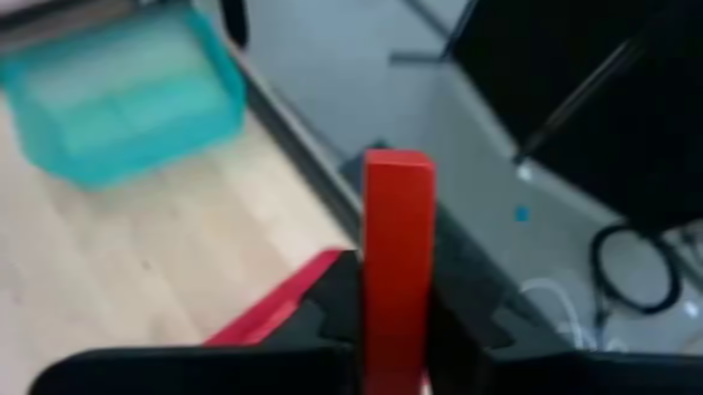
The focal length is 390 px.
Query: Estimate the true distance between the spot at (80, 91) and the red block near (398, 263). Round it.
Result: I'd say 45 centimetres.
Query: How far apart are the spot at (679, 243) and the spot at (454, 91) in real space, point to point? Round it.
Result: approx 99 centimetres
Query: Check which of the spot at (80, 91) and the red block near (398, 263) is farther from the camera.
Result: the spot at (80, 91)
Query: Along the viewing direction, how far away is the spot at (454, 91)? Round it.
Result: Estimated at 161 centimetres.
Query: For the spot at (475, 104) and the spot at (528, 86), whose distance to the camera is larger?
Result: The more distant is the spot at (475, 104).
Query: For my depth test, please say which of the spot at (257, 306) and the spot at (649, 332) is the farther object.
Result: The spot at (649, 332) is the farther one.
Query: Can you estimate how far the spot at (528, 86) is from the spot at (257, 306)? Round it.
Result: Estimated: 129 centimetres.
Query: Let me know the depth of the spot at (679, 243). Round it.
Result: Approximately 135 centimetres.
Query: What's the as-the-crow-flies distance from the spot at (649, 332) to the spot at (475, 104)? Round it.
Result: That's roughly 100 centimetres.
